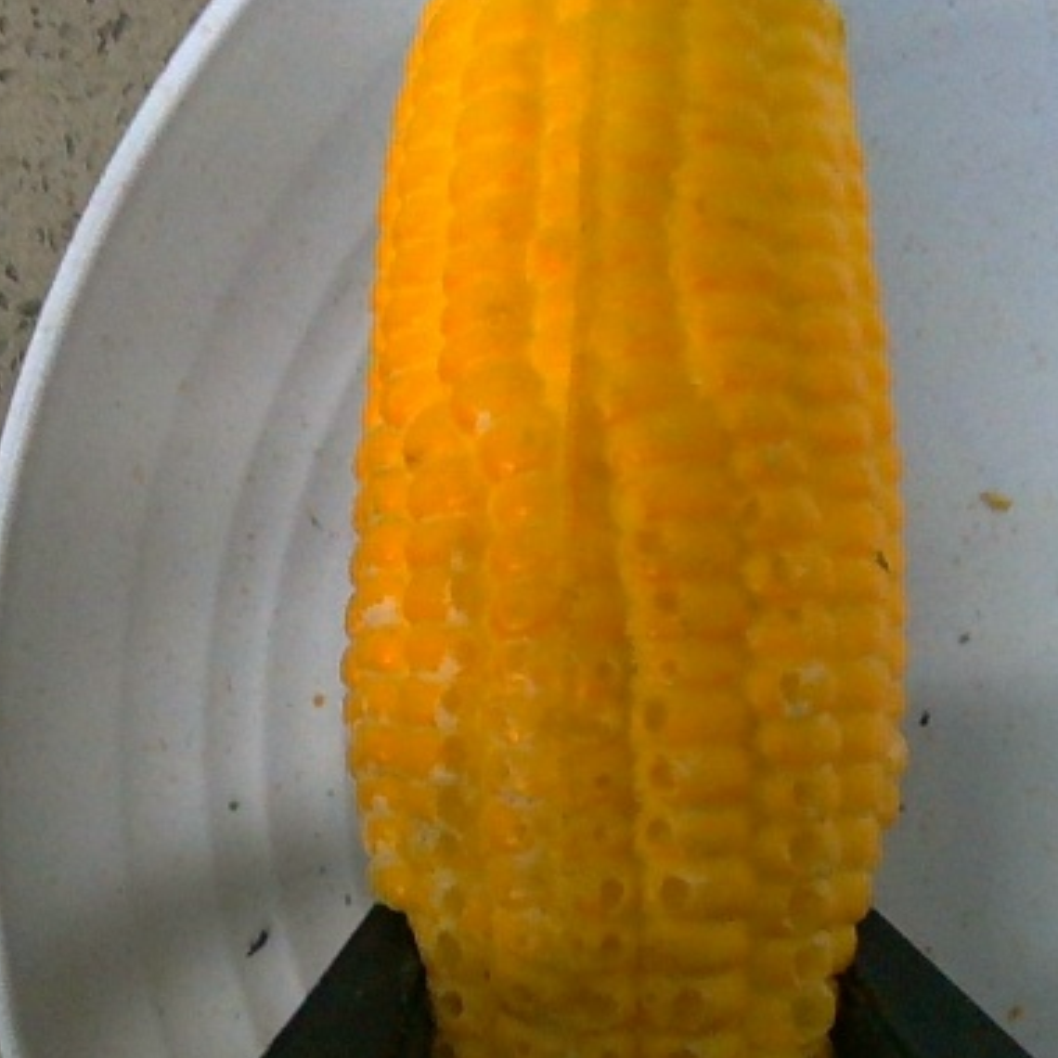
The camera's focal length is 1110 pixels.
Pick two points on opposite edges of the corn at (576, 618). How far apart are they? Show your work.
True span ≈ 4.1 cm
Edge pixels: (349, 618), (900, 618)
Span in the image = 900 - 349 = 551 px
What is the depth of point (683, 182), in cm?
7.5
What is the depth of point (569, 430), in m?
0.074
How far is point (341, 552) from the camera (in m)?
0.120
